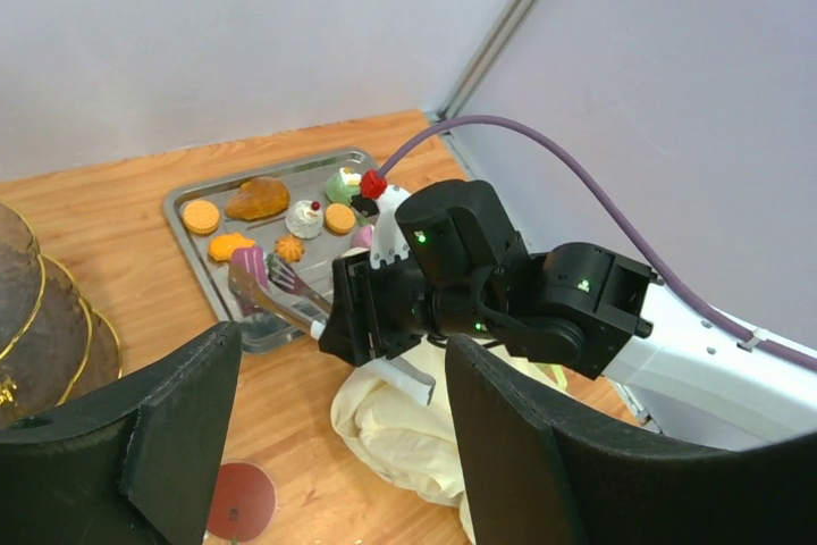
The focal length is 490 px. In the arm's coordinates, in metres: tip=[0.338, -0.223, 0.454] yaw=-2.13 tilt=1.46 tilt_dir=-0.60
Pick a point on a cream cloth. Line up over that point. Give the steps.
Cream cloth: at (397, 434)
Spot straight below the gripper: (215, 517)
Offset right in the picture: about 0.171 m
Offset up in the picture: about 0.081 m
Picture right, in the arm's axes = (cos(yaw), sin(yaw)) = (cos(-2.13), sin(-2.13)) = (-0.531, -0.848)
Picture up, in the arm's axes = (-sin(yaw), cos(yaw)) = (0.848, -0.531)
Move = offset right * picture right + offset up * picture up = 0.171 * (-0.531, -0.848) + 0.081 * (0.848, -0.531) = (-0.022, -0.188) m
Target = tip + move = (0.338, -0.223) + (-0.022, -0.188) = (0.316, -0.411) m
Length of the move = sqrt((-0.022)^2 + (-0.188)^2) = 0.189 m
Lined up before moving (within 0.02 m)? 0.189 >= 0.02, so no
